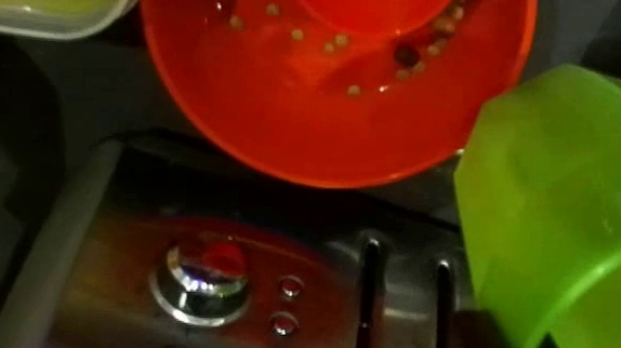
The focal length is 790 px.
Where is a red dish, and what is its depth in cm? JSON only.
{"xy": [332, 120], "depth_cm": 34.3}
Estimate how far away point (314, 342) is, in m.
0.310
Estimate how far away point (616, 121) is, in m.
0.168
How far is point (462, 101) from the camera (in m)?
0.314
